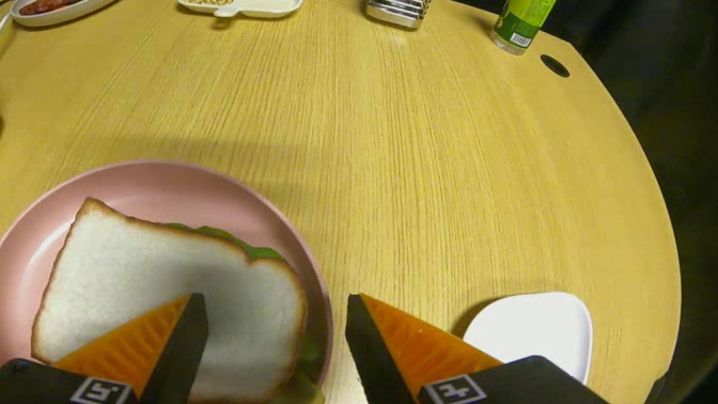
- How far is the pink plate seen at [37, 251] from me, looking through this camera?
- 147 millimeters
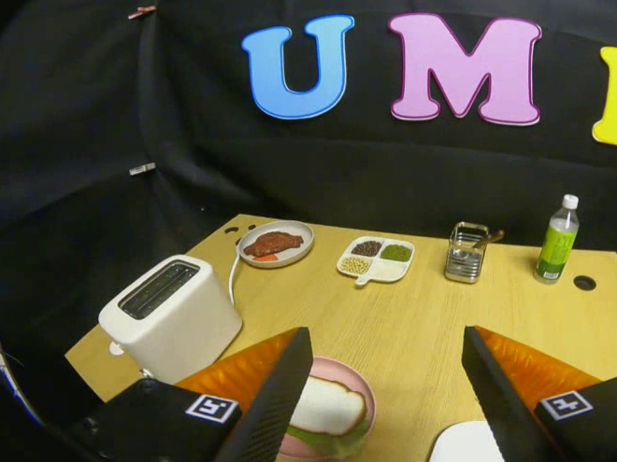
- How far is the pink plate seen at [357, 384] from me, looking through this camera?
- 379 millimeters
